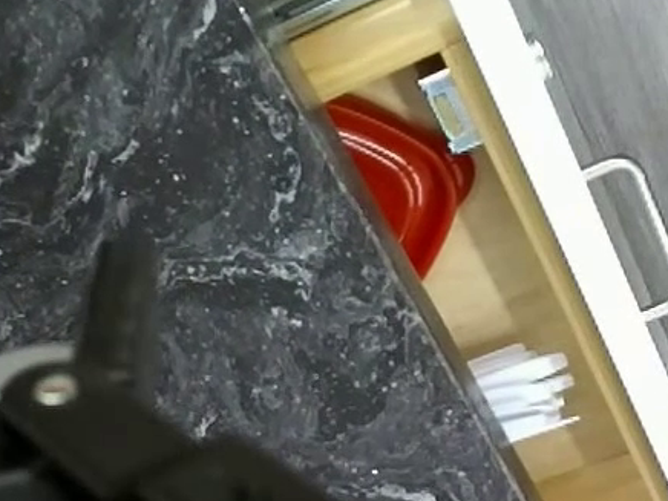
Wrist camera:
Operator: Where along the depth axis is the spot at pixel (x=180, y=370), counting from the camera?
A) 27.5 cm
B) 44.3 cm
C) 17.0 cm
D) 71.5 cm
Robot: B
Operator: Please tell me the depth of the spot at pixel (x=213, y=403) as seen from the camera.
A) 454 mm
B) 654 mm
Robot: A
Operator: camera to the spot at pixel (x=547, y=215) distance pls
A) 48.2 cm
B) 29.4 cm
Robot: A
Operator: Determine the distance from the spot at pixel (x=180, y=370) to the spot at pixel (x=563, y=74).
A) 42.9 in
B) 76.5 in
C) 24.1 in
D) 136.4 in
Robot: A
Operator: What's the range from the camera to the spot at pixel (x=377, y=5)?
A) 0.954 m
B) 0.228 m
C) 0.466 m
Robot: C
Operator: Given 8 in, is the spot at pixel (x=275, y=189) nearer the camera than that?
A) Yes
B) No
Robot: B
